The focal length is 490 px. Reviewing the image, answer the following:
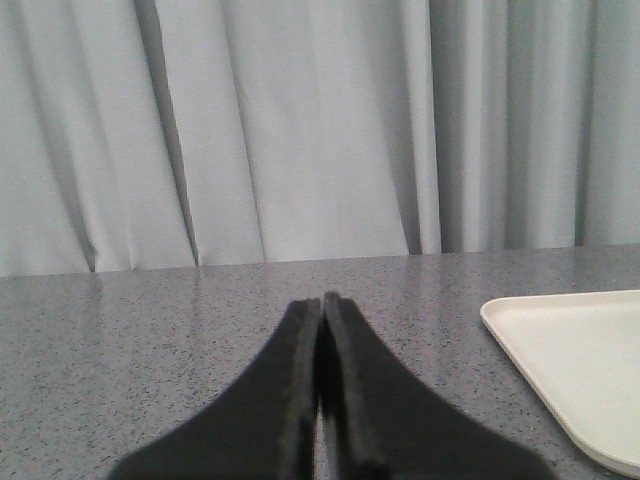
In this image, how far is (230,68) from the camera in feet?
1.97

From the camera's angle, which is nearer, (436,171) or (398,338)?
(398,338)

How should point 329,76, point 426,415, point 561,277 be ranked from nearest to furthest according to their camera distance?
point 426,415 → point 561,277 → point 329,76

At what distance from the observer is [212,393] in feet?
1.12

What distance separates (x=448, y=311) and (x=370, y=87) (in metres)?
0.29

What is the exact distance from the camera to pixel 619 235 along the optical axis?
0.66 m

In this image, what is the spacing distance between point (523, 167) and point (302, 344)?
0.63 meters

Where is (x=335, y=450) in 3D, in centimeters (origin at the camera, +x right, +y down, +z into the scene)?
(0.3, 4.1, 8.8)

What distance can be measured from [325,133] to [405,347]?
310 mm

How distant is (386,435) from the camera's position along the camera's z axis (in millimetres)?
64

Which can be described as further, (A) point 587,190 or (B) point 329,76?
(A) point 587,190

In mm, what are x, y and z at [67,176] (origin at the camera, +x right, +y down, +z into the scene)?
(-326, -53, 636)

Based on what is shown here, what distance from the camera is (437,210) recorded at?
0.65 metres

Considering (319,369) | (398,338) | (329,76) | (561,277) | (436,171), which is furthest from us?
(436,171)

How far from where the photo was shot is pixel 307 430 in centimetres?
7.9

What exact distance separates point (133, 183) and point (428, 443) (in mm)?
617

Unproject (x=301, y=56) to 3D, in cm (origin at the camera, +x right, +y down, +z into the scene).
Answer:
(-2.4, -19.7, 60.0)

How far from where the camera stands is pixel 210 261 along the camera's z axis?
64.8 centimetres

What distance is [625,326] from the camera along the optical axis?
0.40 metres

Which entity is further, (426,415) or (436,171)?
(436,171)

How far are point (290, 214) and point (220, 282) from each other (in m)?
0.13

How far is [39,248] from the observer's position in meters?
0.65

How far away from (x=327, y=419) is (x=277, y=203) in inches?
21.47
